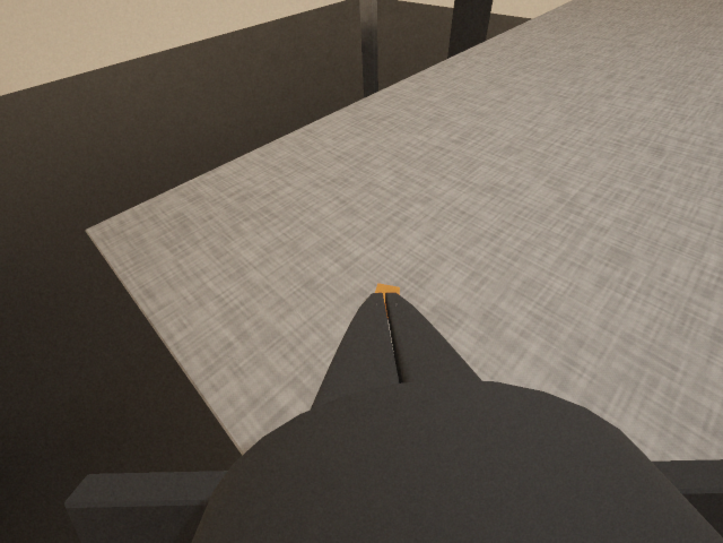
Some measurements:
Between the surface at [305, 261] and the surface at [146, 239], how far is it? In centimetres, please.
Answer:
20.9 cm
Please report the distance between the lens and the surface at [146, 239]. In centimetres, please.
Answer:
41.9 cm
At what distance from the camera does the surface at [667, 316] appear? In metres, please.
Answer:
0.309 m
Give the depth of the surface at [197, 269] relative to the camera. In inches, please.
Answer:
14.9 in
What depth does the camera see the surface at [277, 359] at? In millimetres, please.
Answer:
301 mm
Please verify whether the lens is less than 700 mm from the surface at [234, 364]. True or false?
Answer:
true
